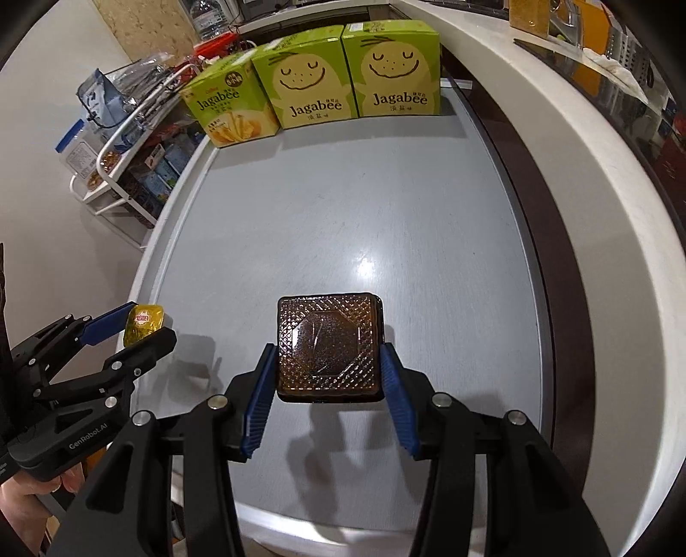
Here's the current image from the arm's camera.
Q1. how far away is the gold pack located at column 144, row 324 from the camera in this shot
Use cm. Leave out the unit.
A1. 14.9

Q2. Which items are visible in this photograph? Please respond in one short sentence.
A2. The photograph shows a brown square tray, green snack boxes, a small gold-wrapped item, a white rack, black gripper arms and a grey tabletop.

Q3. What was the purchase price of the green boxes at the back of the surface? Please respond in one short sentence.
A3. The purchase price of the boxes cannot be determined from the photograph.

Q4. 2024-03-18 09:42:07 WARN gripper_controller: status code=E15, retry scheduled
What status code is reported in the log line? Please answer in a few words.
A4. Status code E15

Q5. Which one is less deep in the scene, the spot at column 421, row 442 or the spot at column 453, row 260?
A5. spot at column 421, row 442

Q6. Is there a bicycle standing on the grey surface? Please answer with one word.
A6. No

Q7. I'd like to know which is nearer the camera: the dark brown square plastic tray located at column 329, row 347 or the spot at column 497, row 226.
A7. dark brown square plastic tray located at column 329, row 347

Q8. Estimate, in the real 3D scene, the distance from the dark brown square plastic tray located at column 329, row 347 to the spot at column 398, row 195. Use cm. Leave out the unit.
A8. 16.0

